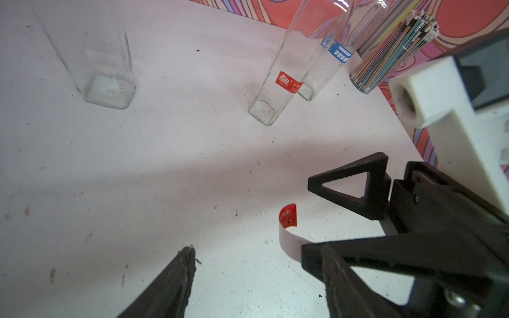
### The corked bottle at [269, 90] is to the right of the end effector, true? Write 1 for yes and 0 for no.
1

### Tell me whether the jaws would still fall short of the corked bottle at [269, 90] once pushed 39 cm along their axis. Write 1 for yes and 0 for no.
0

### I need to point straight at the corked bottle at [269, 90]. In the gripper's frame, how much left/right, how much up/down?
right 2.2 cm, up 4.8 cm

